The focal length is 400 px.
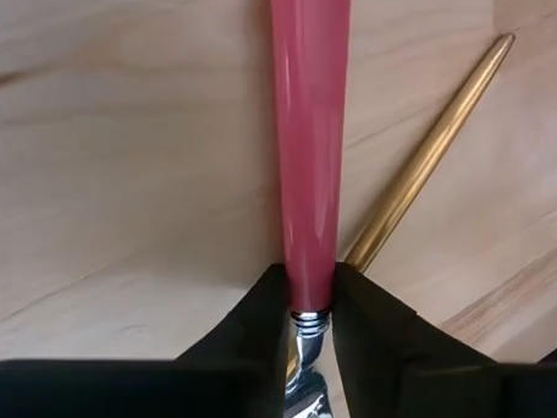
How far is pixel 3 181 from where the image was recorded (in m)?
0.07

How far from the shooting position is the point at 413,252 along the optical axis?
133mm

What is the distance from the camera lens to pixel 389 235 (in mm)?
118

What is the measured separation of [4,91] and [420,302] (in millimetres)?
140

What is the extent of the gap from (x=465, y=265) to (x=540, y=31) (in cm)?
8.1

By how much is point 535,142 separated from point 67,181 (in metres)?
0.14

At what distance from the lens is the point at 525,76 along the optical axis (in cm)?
11.9

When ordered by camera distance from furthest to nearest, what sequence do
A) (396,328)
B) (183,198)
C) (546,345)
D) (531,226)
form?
(546,345) → (531,226) → (183,198) → (396,328)

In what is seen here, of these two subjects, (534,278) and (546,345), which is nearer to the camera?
(534,278)

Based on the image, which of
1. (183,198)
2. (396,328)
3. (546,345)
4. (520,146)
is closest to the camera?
(396,328)

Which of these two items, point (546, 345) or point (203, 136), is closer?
point (203, 136)

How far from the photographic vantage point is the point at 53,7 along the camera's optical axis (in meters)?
0.07

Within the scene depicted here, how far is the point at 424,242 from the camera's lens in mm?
133

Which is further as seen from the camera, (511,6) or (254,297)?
(511,6)

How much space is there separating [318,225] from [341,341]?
2.7cm

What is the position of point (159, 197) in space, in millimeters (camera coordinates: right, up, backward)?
(-27, 3, -88)

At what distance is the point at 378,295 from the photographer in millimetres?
84

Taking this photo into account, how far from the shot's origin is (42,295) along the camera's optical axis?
0.09 meters

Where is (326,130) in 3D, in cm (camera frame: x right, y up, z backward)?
(1.0, 1.6, -8.2)

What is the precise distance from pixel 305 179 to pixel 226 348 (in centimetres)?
4.0

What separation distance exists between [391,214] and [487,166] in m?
0.04

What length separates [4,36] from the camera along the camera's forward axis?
0.06 meters

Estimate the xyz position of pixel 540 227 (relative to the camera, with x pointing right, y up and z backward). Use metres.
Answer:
(0.105, -0.008, -0.160)
